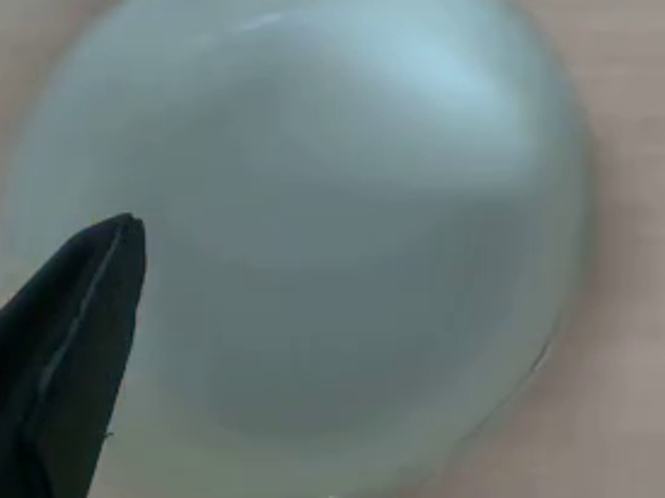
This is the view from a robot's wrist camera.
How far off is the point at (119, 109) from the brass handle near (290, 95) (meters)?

No brass handle visible

